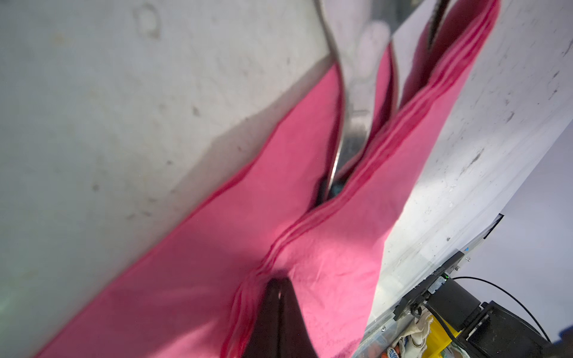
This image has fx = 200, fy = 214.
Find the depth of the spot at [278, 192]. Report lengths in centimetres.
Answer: Around 6.4 cm.
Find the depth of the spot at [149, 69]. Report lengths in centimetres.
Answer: Around 3.8 cm.
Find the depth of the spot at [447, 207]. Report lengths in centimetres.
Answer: Around 19.9 cm.
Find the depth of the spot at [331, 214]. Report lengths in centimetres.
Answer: Around 7.5 cm.
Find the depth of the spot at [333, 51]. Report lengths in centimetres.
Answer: Around 5.3 cm.
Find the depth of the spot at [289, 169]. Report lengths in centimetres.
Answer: Around 6.2 cm.
